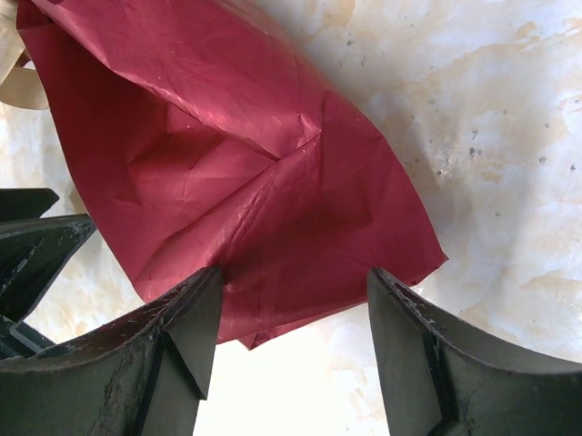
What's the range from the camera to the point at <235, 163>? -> ~16.1 centimetres
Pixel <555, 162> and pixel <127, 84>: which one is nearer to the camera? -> pixel <555, 162>
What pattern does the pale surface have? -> Marbled
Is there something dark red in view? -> Yes, there is a folded dark red sheet in view.
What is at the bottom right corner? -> a black gripper finger
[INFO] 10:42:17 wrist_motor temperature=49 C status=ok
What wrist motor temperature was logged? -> The logged wrist motor temperature was 49 C.
